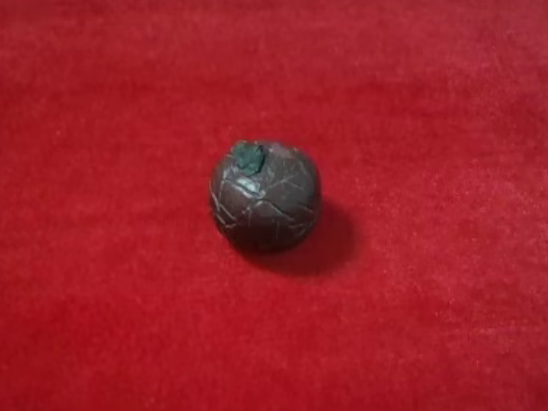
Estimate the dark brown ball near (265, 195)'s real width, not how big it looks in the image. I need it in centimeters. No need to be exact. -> Somewhere near 6 centimeters.
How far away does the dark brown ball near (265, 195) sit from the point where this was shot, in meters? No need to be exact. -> 0.43 meters.
